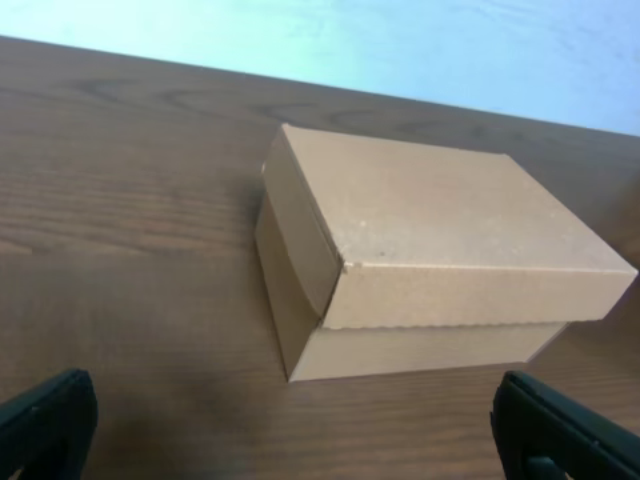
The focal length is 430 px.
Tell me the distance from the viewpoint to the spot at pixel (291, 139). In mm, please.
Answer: 273 mm.
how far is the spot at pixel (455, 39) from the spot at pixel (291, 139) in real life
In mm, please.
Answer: 494 mm.
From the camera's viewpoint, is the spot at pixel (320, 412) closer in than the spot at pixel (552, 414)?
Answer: No.
